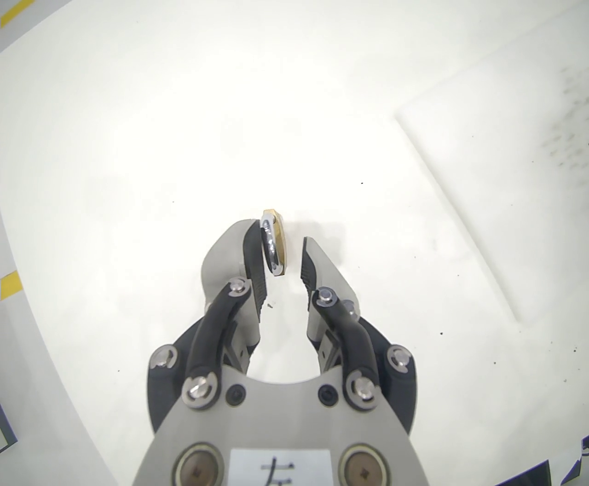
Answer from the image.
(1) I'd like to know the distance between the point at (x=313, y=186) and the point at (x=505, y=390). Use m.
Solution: I'd say 0.24 m.
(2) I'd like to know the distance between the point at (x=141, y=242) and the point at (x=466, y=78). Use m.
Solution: I'd say 0.30 m.
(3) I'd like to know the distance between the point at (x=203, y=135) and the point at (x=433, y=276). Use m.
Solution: I'd say 0.22 m.
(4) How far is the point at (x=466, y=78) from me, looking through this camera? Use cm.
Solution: Roughly 16 cm.
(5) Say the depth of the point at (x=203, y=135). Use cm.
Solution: 18 cm or so.
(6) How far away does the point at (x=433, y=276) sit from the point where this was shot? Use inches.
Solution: Roughly 7 in from the viewpoint.
